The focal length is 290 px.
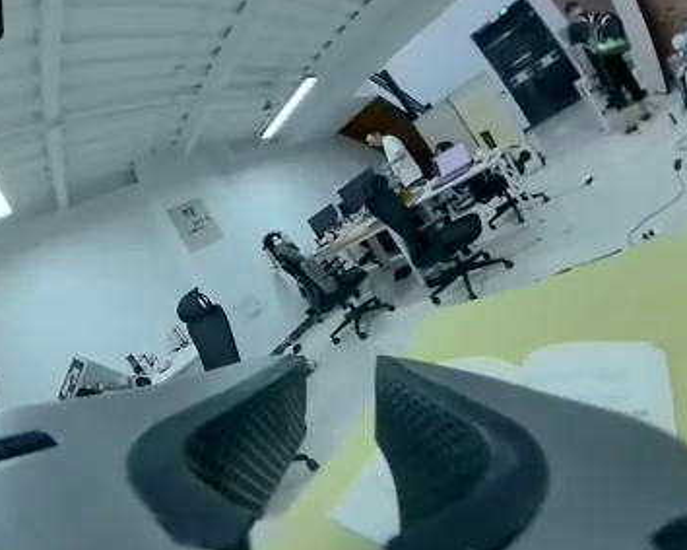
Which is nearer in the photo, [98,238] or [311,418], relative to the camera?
[311,418]

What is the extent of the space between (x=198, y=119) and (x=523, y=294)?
338.5 centimetres

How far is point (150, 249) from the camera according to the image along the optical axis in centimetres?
292.4

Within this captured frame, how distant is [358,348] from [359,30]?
364.7 centimetres

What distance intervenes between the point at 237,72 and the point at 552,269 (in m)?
3.397

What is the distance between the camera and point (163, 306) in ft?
9.555

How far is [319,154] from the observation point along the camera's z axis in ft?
16.176

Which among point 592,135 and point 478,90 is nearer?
point 592,135

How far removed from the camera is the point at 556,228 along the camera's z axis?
199.6 centimetres

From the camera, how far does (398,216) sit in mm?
2166

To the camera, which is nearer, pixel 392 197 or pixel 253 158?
pixel 392 197

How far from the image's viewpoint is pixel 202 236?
330.4 centimetres

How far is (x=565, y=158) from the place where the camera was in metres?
3.039

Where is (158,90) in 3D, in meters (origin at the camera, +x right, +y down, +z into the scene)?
(-1.739, -1.647, 2.082)

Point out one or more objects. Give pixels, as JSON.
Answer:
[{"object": "book", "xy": [581, 370]}]

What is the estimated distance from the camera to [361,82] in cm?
367.7

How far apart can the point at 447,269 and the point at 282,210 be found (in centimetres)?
259.1

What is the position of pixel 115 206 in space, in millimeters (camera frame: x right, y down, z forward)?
(-2589, -674, 2744)
